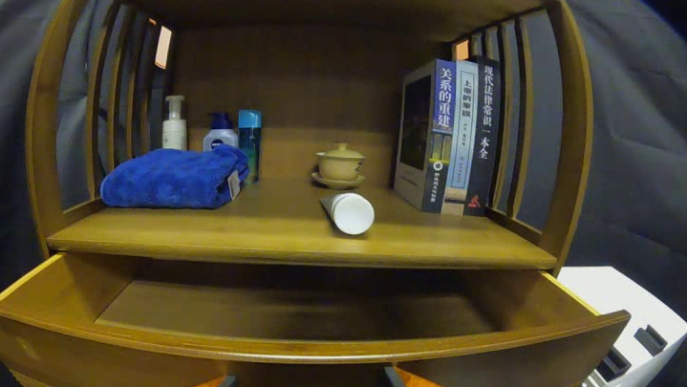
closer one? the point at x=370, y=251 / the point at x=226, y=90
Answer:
The point at x=370, y=251 is closer.
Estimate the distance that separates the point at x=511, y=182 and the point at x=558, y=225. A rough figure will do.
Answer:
They're about 116 millimeters apart.
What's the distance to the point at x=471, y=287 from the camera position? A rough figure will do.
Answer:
404 millimeters, roughly.
